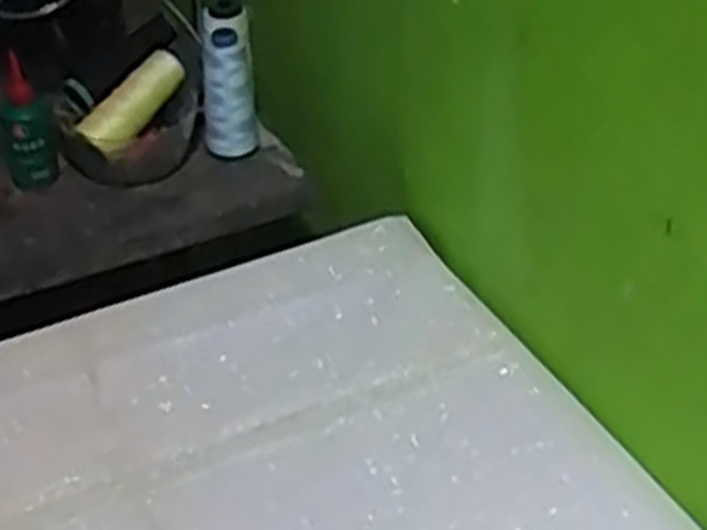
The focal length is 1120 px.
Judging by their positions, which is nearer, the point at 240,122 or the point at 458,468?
the point at 458,468

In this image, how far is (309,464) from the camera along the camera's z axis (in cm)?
71.5

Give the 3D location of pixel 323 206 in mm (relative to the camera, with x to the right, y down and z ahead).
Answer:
(-29, -56, 1080)

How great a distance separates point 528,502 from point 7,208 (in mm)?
512

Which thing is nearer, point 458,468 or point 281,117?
point 458,468

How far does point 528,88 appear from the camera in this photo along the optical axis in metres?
0.746

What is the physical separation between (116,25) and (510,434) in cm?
58.4

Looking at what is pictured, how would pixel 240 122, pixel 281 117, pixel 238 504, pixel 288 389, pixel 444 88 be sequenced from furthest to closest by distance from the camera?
pixel 281 117 > pixel 240 122 > pixel 444 88 > pixel 288 389 > pixel 238 504

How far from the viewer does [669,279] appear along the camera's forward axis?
25.25 inches

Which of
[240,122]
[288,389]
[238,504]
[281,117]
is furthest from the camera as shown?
[281,117]

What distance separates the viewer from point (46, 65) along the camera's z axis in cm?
104.3

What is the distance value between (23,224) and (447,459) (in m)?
0.436

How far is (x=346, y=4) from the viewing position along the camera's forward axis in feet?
3.277

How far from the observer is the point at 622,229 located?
2.227ft

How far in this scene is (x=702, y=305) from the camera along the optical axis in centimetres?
62.8

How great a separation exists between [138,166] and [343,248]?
0.209 m

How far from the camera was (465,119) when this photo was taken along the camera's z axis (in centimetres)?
82.5

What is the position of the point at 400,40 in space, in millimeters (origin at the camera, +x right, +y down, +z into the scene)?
(38, -181, 905)

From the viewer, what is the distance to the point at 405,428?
739mm

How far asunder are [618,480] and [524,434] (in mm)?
63

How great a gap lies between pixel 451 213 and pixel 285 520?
0.292 m

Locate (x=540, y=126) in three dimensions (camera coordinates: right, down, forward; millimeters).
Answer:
(123, -92, 748)

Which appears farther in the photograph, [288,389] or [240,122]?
[240,122]
